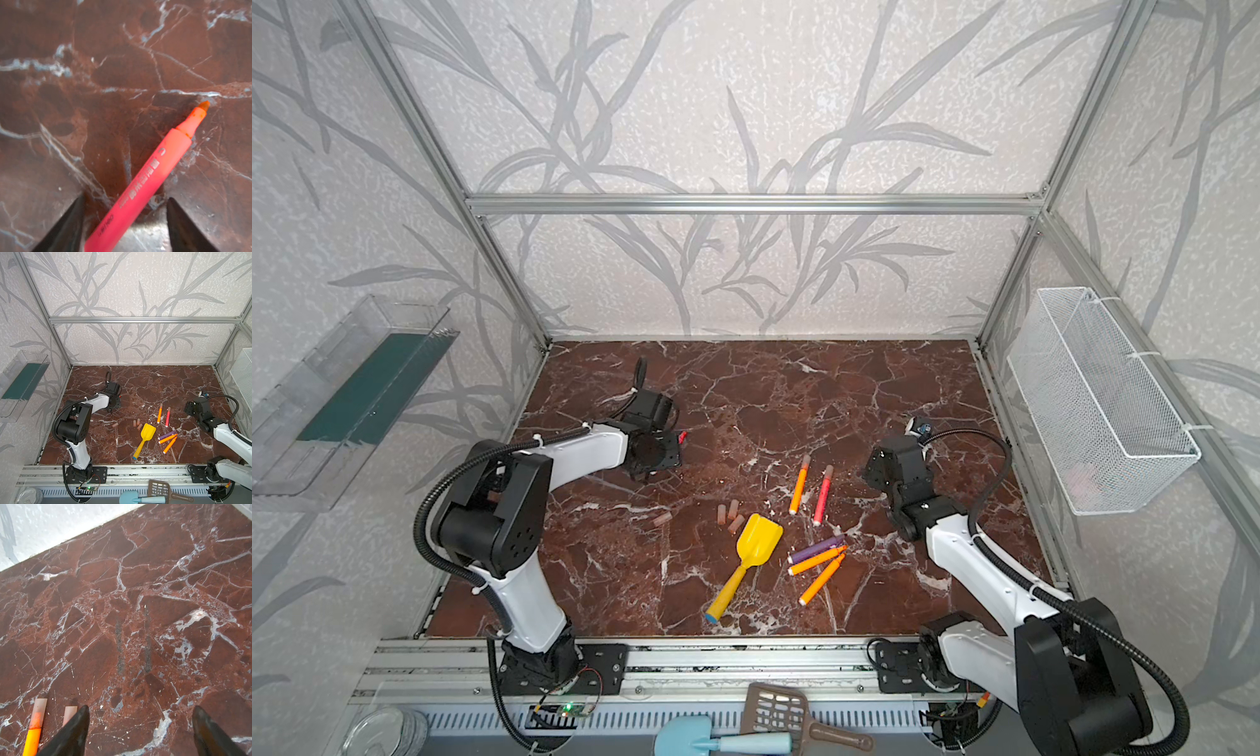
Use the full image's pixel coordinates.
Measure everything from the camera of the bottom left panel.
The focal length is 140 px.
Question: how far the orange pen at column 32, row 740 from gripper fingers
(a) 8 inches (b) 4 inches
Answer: (a)

